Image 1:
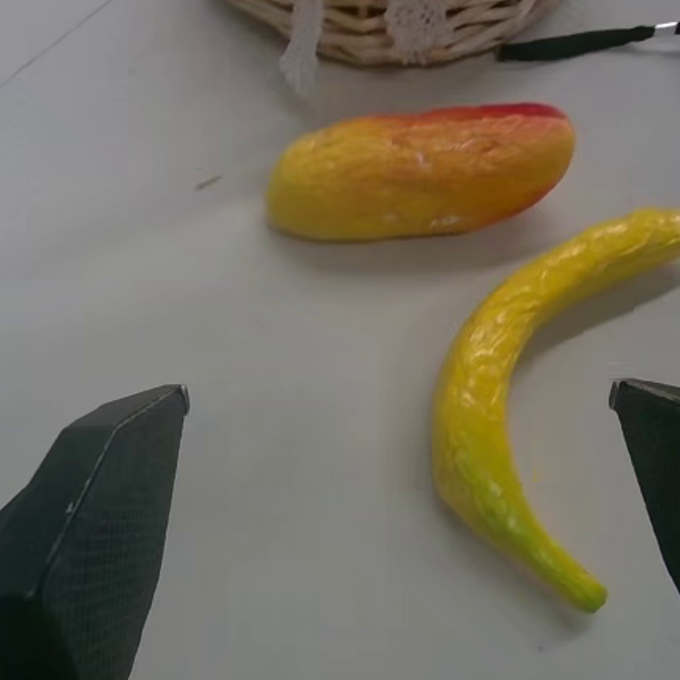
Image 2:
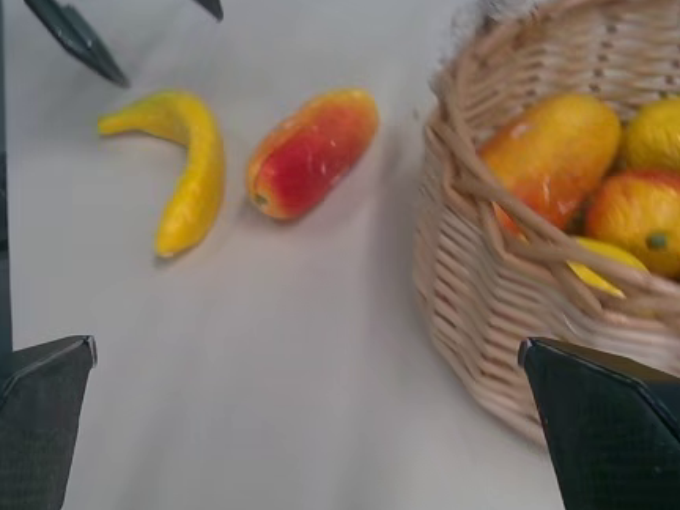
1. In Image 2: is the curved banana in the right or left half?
left
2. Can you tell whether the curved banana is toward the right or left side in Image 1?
right
